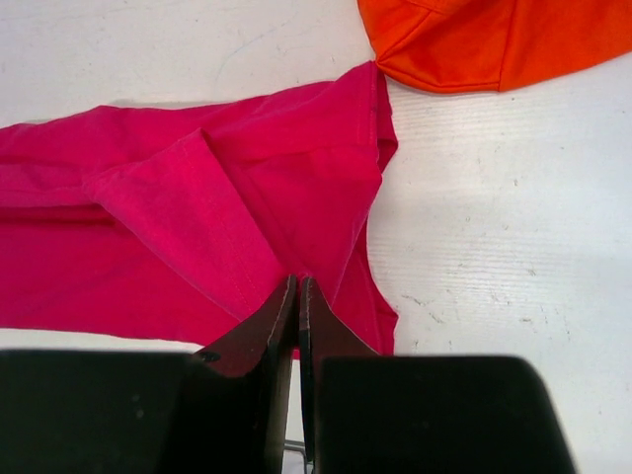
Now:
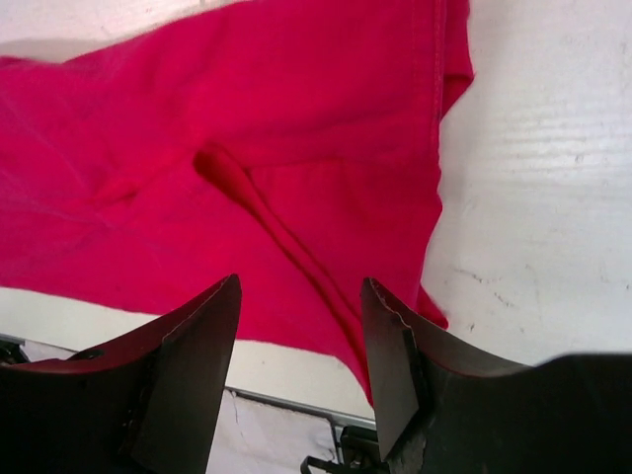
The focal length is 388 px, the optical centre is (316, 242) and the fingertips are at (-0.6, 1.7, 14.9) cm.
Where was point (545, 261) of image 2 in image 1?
[459, 286]
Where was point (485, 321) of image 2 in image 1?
[425, 337]
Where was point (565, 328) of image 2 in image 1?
[478, 338]
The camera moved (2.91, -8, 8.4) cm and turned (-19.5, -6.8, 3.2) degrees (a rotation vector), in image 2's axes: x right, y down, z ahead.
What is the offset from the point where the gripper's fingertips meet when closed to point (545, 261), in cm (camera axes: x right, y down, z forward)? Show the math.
In image 1: (459, 286)
Lens distortion: small
With the camera's turn undone = (459, 286) rotated by (19.5, 6.8, -3.2) degrees = (517, 141)
Disparity in y = 141 - 261 = -120 px
Pixels from centre = 141 - 242 = -101 px
Depth = (focal length × move down - pixels from centre × move ahead) / disparity = (388 × (-8) - (-101) × 8.4) / (-120) = (-3104 - (-848.4)) / (-120) = -2255.6 / (-120) = 18.8 cm
Right of the camera = (x - centre x) × depth / focal length = (545 - 316) × 18.8 / 388 = 11.1 cm
Down from the camera = (y - centre y) × depth / focal length = (261 - 242) × 18.8 / 388 = 0.9 cm
Offset = (right, down, depth) - fingertips = (11.1, 0.9, 18.8) - (-0.6, 1.7, 14.9) = (11.7, -0.8, 3.9) cm
If I closed now, would that point be between the fingertips? no
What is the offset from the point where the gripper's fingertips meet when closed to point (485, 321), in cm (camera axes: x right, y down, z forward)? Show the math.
In image 1: (425, 337)
Lens distortion: small
With the camera's turn undone = (425, 337) rotated by (19.5, 6.8, -3.2) degrees = (476, 196)
Disparity in y = 196 - 321 = -125 px
Pixels from centre = 196 - 242 = -46 px
Depth = (focal length × move down - pixels from centre × move ahead) / disparity = (388 × (-8) - (-46) × 8.4) / (-125) = (-3104 - (-386.4)) / (-125) = -2717.6 / (-125) = 21.7 cm
Right of the camera = (x - centre x) × depth / focal length = (485 - 316) × 21.7 / 388 = 9.5 cm
Down from the camera = (y - centre y) × depth / focal length = (321 - 242) × 21.7 / 388 = 4.4 cm
Offset = (right, down, depth) - fingertips = (9.5, 4.4, 21.7) - (-0.6, 1.7, 14.9) = (10.1, 2.7, 6.8) cm
If I closed now, would that point be between the fingertips? no
